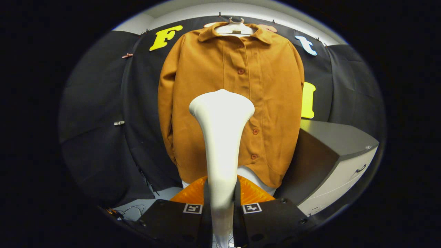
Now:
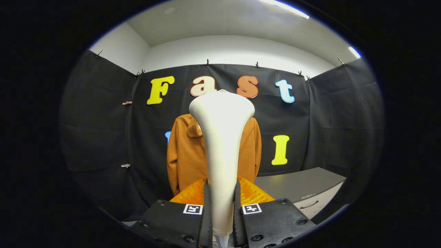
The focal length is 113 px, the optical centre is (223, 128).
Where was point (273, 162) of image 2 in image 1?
[300, 115]
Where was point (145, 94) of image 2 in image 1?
[148, 44]
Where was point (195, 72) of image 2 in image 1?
[206, 21]
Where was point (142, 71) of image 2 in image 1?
[147, 30]
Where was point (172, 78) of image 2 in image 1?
[180, 26]
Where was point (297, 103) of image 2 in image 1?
[320, 58]
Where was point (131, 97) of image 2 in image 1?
[132, 50]
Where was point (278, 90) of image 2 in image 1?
[299, 42]
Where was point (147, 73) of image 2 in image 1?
[153, 30]
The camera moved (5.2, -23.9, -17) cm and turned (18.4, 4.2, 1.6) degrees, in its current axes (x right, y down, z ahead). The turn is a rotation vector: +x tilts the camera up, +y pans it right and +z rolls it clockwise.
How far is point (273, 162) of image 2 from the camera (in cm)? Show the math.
Same point in image 1: (300, 115)
Lens distortion: too large to triangulate
Depth by eye ≈ 86.9 cm
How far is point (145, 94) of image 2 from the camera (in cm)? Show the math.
Same point in image 1: (148, 44)
Lens distortion: too large to triangulate
Depth by eye ≈ 87.0 cm
